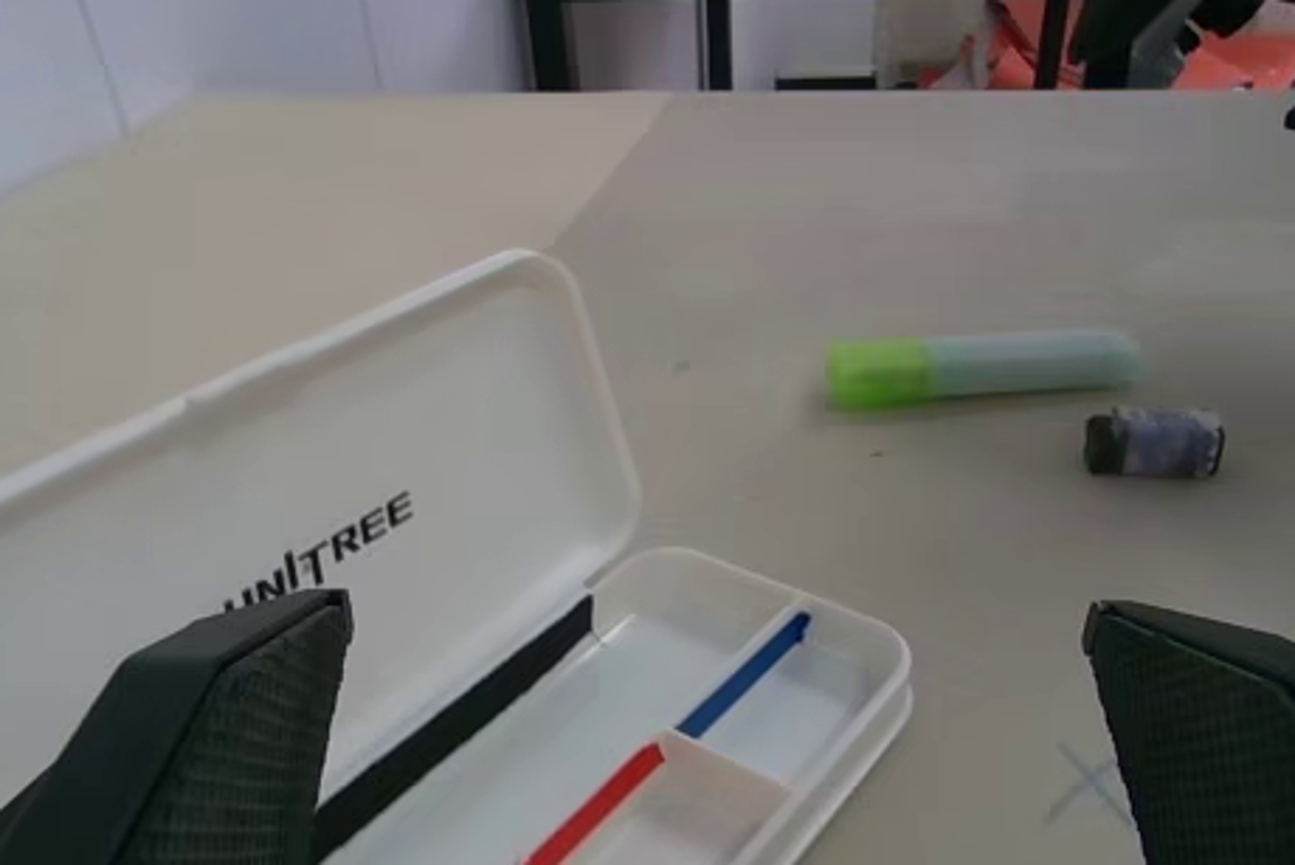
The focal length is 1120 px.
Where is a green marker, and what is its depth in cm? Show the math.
Location: (874, 376)
Edge pixels: (828, 379), (1139, 350)
Size in pixels = √((1139 − 828)² + (379 − 350)²) = 312 px
Real size ≈ 11.1 cm
Depth = focal length × real size / size in pixels = 1120 × 11.1 / 312 = 39.8 cm
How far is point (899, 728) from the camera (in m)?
0.27
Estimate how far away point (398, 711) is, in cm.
25.1
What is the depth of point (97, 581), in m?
0.20
